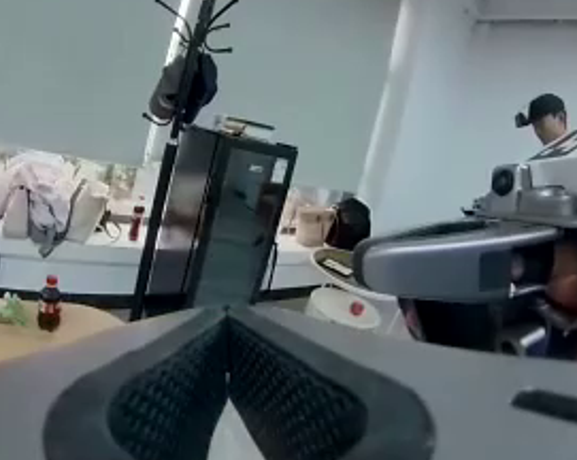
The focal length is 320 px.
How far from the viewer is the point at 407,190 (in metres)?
2.734

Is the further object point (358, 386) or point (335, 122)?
point (335, 122)

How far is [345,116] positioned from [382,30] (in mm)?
791

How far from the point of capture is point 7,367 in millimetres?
64

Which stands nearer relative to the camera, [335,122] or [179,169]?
[179,169]

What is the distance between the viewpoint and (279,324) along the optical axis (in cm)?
10.8

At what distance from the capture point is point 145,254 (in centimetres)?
126.3

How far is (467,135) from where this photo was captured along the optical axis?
293.6 centimetres

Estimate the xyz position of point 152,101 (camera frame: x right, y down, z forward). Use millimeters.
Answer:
(-539, -503, 1127)

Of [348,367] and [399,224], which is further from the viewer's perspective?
[399,224]

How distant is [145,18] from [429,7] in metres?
2.252

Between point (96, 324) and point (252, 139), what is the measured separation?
874 mm

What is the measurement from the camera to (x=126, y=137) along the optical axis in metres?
1.459

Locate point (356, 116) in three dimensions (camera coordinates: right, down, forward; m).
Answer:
(0.544, -0.843, 2.373)

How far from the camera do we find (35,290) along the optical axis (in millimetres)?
1293

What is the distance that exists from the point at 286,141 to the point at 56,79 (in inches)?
55.55

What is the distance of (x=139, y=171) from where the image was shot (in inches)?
66.55
